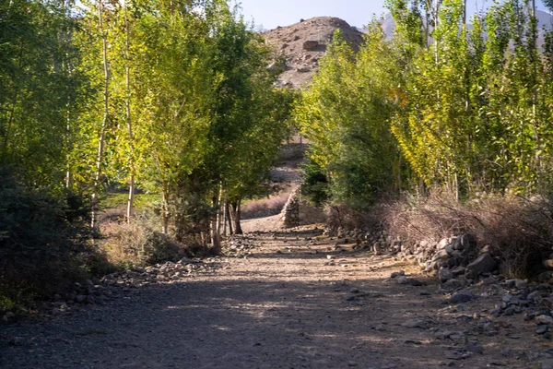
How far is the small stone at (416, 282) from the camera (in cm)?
1309.8
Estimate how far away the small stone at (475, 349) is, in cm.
760.5
